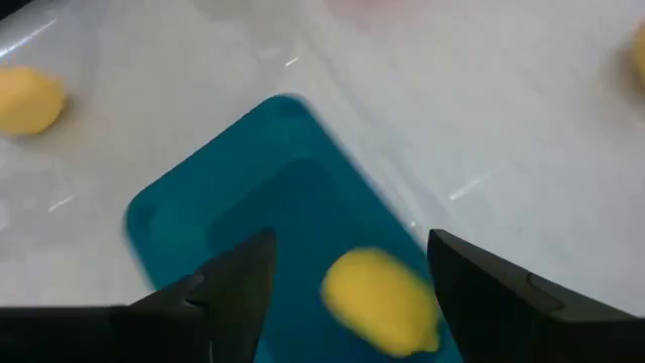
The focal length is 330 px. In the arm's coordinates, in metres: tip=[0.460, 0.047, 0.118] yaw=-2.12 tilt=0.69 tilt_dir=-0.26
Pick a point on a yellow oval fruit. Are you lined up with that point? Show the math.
Yellow oval fruit: pixel (379, 300)
Going straight down, the gripper lands at: (375, 256)
Error right in the image ≈ 0.001 m
Error up in the image ≈ -0.023 m
Image right, in the arm's axes = (cos(yaw), sin(yaw)) = (cos(-2.12), sin(-2.12)) = (-0.522, -0.853)
Image up, in the arm's axes = (-sin(yaw), cos(yaw)) = (0.853, -0.522)
Move = error right * image right + error up * image up = 0.001 * (-0.522, -0.853) + (-0.023) * (0.853, -0.522) = (-0.020, 0.011) m
Target = tip + move = (0.460, 0.047) + (-0.020, 0.011) = (0.440, 0.058) m
Length of the move = sqrt((-0.020)^2 + 0.011^2) = 0.023 m
Lined up (within 0.02 m)? 0.023 >= 0.02, so no
